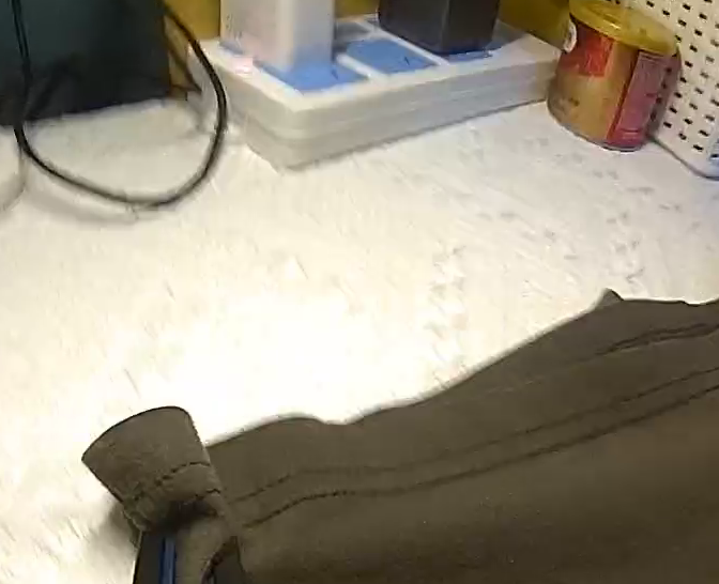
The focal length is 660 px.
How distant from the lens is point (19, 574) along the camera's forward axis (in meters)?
0.110

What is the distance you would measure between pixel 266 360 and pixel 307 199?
7.5 cm

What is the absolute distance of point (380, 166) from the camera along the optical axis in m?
0.249

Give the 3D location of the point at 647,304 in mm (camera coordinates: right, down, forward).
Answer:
(96, 1, 203)

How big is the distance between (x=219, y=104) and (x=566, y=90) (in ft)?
0.567

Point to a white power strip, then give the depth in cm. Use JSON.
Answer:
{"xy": [386, 82], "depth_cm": 24.9}

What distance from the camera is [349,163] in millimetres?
246

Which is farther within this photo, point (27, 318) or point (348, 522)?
point (27, 318)

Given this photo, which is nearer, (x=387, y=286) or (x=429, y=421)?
(x=429, y=421)

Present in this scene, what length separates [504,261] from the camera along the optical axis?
0.221 metres

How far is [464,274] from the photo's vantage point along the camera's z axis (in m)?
0.211

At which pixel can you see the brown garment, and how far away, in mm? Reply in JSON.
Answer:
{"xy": [675, 537], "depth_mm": 143}

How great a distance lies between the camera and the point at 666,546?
0.461 feet

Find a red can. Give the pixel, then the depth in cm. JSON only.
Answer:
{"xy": [616, 72], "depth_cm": 28.4}

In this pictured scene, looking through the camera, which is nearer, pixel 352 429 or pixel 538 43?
pixel 352 429

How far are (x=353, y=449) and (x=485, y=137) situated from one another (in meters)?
0.184

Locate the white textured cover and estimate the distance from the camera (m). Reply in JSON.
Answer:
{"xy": [1, 366], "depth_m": 0.149}

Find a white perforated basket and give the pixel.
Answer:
[718, 56]

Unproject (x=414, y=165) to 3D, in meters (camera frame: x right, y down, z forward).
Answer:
(0.023, -0.049, 0.254)

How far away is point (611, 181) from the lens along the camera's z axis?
0.282 metres

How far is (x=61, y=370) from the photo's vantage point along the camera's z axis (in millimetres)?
152

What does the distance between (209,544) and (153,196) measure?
13.3 cm
